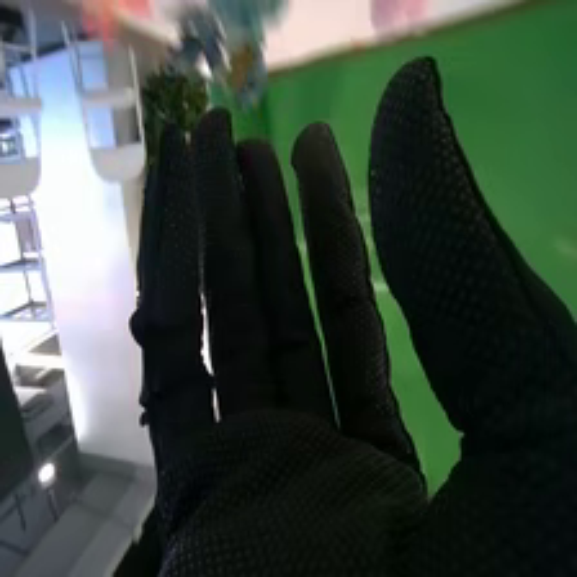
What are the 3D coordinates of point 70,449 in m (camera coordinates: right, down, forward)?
(-2.729, 1.138, 3.568)

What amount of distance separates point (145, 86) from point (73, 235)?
1084 millimetres

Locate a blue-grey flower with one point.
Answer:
(202, 42)

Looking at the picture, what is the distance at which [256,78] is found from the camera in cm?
25.4

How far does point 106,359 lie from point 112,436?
0.546 meters

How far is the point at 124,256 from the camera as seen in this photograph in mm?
2760

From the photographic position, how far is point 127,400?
3072mm

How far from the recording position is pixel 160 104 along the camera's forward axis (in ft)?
8.935

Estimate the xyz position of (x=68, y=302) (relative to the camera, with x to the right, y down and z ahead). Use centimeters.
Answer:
(-228.7, 9.5, 295.7)

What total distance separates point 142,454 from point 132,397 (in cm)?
39.8

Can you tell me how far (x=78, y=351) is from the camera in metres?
3.058

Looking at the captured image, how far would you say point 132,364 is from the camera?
9.744 feet

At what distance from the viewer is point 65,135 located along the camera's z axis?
8.572 feet

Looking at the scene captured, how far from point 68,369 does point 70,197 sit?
3.664 feet

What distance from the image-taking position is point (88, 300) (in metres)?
2.913
